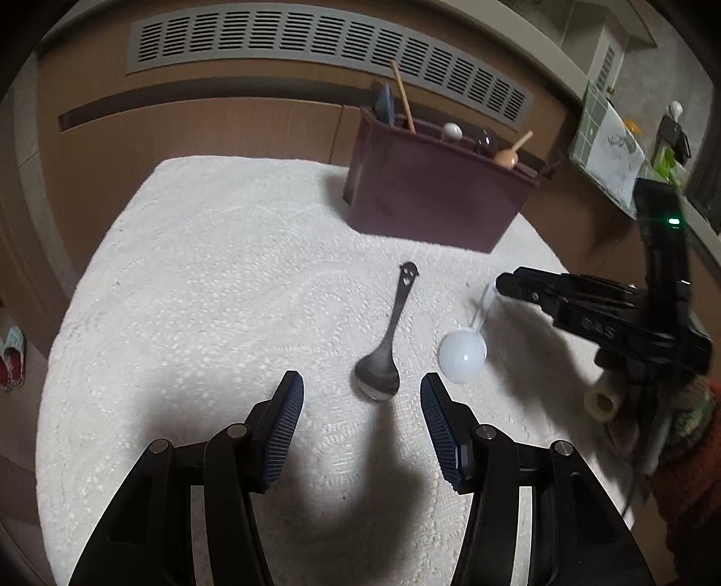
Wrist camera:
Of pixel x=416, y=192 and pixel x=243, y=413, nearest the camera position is pixel x=243, y=413.
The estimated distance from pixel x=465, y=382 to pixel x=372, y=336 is 70 mm.
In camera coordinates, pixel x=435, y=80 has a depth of 272 mm.
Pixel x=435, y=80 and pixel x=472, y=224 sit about 218 mm from each other.
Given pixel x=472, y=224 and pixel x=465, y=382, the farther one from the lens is pixel x=472, y=224.
